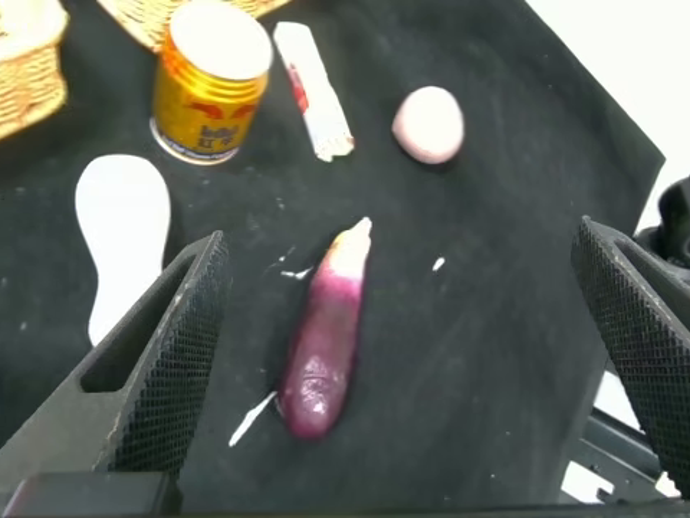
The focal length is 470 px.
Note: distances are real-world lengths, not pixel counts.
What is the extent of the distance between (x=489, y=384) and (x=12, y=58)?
380mm

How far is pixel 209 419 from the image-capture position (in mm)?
269

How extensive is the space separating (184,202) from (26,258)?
0.310 feet

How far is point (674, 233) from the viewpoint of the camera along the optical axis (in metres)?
0.458

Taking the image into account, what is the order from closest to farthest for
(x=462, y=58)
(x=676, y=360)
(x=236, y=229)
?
(x=676, y=360) → (x=236, y=229) → (x=462, y=58)

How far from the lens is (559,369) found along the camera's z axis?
414 millimetres

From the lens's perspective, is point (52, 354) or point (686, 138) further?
point (686, 138)

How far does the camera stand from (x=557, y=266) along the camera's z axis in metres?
0.469

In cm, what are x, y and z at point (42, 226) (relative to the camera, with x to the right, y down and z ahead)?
(-17.5, -1.9, 27.5)

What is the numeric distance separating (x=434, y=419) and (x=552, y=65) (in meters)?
0.536

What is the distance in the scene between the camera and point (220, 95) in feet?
0.904

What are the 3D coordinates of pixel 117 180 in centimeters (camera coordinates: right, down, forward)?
(-13.4, -4.6, 27.9)

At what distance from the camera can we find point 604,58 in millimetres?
682

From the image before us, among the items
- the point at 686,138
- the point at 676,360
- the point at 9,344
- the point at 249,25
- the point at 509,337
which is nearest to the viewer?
the point at 676,360

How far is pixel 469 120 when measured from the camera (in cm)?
49.5

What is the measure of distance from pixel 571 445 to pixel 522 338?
0.317ft

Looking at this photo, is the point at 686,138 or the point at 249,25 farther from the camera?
the point at 686,138

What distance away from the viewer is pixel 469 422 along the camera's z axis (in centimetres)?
34.8

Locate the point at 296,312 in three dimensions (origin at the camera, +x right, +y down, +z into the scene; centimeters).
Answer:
(-3.2, 3.7, 32.1)

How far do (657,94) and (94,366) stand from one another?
84.2cm

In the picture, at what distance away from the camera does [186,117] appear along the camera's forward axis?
291 millimetres

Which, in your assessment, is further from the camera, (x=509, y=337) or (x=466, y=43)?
(x=466, y=43)
